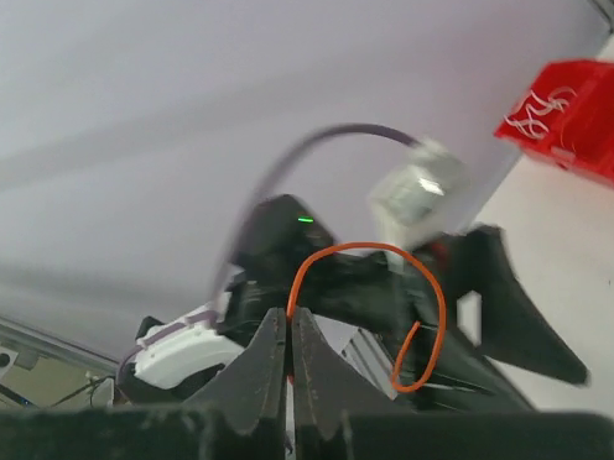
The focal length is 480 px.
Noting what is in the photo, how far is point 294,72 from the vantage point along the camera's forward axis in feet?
2.56

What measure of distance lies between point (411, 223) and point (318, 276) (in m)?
0.09

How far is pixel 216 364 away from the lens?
493mm

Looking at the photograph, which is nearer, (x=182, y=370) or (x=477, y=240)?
(x=477, y=240)

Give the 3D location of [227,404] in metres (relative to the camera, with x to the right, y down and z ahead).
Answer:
(-0.013, 0.028, 0.074)

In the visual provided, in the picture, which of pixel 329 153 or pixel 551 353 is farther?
pixel 329 153

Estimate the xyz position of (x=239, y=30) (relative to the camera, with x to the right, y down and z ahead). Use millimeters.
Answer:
(-102, -300, 739)

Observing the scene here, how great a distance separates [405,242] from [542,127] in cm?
55.3

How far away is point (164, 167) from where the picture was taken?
0.78 metres

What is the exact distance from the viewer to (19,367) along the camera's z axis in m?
0.80

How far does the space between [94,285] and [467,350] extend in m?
0.71

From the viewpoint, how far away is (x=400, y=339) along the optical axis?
0.988ft

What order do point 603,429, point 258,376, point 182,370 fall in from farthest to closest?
point 182,370 > point 258,376 > point 603,429

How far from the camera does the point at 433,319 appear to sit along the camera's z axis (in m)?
0.29

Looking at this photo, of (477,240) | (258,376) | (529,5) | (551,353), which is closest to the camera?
(258,376)

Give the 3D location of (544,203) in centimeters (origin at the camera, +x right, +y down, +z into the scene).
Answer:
(36.8, -4.1, 76.0)

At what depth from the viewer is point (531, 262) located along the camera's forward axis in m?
0.72

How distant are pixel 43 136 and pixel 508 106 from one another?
782mm

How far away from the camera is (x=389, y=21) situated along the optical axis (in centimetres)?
78.9

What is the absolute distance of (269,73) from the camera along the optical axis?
0.77 m

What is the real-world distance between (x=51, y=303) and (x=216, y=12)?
1.796 feet

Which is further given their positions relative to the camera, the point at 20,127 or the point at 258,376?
the point at 20,127

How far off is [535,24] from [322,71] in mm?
383
